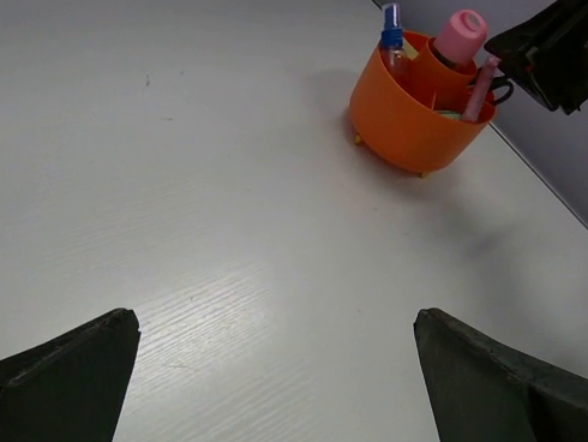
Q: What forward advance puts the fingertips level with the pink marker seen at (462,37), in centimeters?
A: I'd say 37.0 cm.
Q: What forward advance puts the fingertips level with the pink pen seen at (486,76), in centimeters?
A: I'd say 36.8 cm.
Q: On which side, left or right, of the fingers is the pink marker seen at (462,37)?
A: Confirmed: right.
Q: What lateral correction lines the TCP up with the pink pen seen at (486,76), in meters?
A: My estimate is 0.204 m right.
